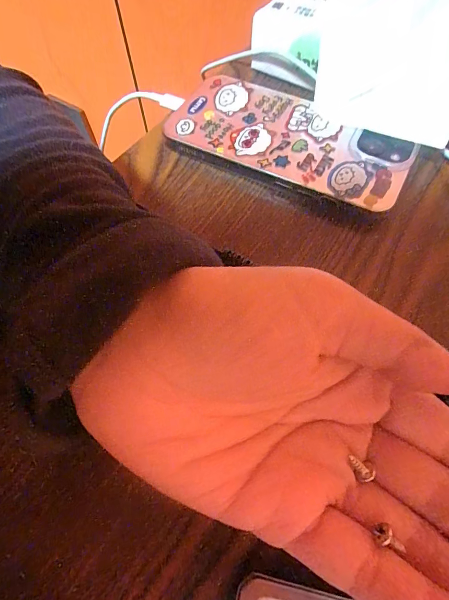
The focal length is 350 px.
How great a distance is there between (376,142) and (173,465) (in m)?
0.20

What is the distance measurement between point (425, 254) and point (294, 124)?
107 mm

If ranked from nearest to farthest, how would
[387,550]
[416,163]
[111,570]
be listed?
1. [387,550]
2. [111,570]
3. [416,163]

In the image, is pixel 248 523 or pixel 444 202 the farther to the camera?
pixel 444 202

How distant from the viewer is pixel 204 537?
0.412 ft

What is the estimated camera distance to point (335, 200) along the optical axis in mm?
187

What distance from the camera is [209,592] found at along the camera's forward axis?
4.67 inches

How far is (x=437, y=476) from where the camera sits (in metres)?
0.10

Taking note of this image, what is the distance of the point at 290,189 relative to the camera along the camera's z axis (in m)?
0.19

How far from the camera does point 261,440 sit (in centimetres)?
10.1

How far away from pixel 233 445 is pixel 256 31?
0.832 ft

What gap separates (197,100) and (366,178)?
115 mm

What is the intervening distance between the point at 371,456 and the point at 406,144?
0.17 meters

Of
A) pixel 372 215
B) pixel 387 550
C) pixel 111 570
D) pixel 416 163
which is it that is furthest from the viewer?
pixel 416 163

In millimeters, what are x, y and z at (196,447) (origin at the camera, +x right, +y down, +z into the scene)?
(-7, 39, 92)

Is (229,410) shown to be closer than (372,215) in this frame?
Yes

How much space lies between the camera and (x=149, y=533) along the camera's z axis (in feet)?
0.42

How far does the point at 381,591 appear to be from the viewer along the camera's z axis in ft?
0.28

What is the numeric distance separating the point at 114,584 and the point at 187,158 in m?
0.21

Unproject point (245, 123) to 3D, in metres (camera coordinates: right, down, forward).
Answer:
(0.013, -0.106, 0.212)

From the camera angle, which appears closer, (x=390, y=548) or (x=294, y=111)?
(x=390, y=548)

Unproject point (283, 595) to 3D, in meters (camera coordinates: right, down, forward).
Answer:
(0.019, 0.095, 0.111)

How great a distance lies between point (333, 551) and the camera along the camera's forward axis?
0.298 ft
